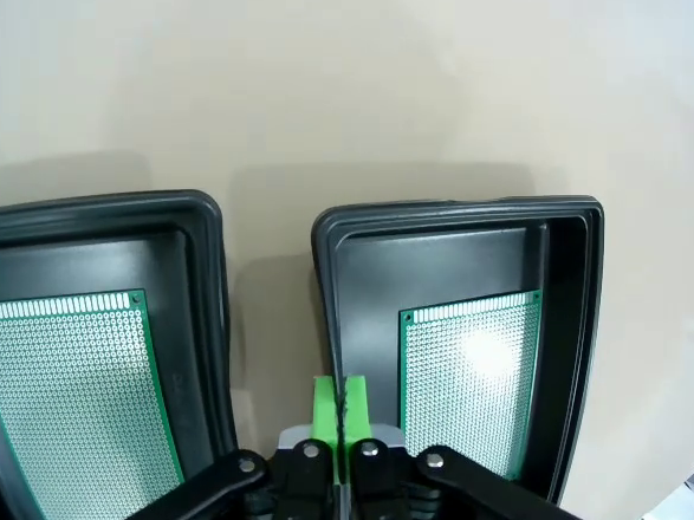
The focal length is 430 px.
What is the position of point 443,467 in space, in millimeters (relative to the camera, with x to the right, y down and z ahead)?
(24, 51, 95)

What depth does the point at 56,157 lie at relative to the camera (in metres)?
0.126

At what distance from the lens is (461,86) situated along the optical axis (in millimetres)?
174

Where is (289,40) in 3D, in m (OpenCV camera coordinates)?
(-0.022, -0.084, 0.147)

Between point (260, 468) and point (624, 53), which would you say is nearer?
point (260, 468)

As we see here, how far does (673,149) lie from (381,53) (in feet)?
0.776

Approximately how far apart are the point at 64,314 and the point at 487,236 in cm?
17.1

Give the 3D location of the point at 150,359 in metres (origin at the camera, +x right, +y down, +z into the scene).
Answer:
(-0.073, 0.037, 0.145)

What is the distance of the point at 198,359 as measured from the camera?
0.149 meters

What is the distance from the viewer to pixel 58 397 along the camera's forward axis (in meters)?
0.134

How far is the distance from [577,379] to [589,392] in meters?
0.082

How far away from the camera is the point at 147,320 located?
142mm

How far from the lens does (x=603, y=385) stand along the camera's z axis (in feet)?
0.808

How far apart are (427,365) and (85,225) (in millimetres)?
145

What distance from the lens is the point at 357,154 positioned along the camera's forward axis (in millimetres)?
164

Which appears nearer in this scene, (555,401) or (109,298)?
(109,298)

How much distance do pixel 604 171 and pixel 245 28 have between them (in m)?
0.204

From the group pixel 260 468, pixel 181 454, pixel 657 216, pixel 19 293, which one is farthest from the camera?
pixel 657 216

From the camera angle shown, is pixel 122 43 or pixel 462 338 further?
pixel 462 338

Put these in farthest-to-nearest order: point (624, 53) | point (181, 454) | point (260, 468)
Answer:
point (624, 53) → point (181, 454) → point (260, 468)

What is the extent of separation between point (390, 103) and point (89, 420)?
17.6 centimetres

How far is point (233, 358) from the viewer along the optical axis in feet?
0.526

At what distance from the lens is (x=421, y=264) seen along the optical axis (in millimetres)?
166
